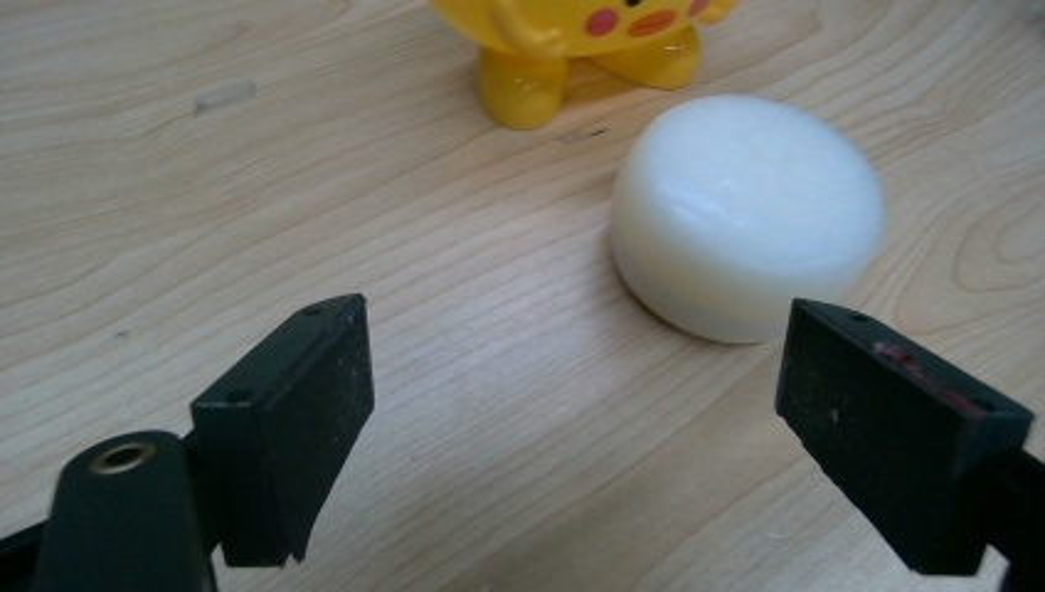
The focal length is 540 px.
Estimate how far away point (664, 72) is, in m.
0.199
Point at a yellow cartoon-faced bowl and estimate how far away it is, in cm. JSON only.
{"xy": [580, 50], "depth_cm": 16.1}
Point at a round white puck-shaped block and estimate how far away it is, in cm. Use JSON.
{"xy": [745, 208], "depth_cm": 12.4}
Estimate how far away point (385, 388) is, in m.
0.133
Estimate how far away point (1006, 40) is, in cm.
23.6
